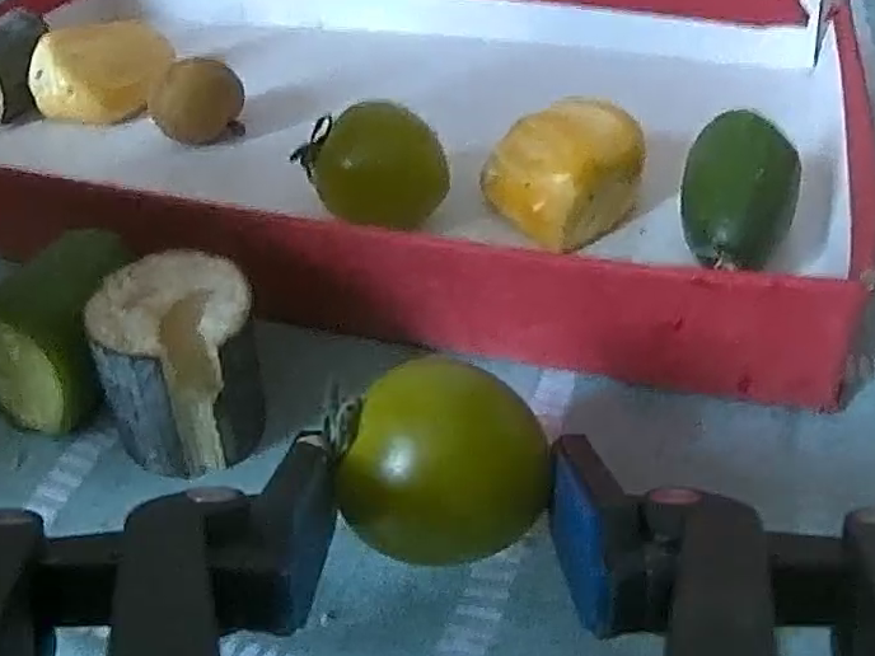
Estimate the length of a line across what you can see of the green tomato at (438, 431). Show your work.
Real span ≈ 3.0 cm
Edges: (433, 356), (448, 566)
Span in pixels = √((448 - 433)² + (566 - 356)²) = 211 px
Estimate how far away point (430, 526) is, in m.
0.12
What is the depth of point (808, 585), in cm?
8.0
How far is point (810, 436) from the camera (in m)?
0.19
